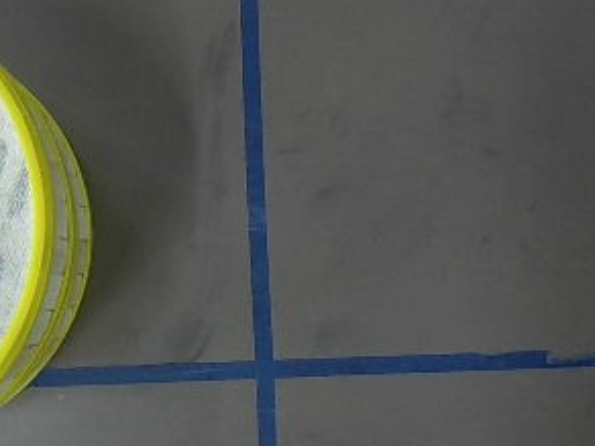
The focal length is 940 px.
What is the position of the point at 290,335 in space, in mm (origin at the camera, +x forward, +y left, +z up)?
(515, 4, -61)

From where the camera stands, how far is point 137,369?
0.508m

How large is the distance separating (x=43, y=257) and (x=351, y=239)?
0.189 m

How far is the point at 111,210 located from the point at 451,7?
0.219 metres

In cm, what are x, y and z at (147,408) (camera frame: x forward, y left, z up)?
(50.8, 8.1, -10.1)

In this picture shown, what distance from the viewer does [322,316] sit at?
0.517 metres

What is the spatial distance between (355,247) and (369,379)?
7.2 centimetres

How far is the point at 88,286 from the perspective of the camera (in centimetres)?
50.9

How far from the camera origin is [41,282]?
1.276 ft

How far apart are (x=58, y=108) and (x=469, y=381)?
27.0cm

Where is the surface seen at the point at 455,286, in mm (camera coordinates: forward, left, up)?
(522, -85, -34)

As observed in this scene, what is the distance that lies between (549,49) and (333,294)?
0.180 metres

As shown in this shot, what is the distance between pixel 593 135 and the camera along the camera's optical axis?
531 millimetres

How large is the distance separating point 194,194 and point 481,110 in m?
0.165

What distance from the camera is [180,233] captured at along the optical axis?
20.21 inches

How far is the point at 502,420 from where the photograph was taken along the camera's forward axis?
520 mm

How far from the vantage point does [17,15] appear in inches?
20.19

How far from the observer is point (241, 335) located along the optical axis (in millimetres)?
513
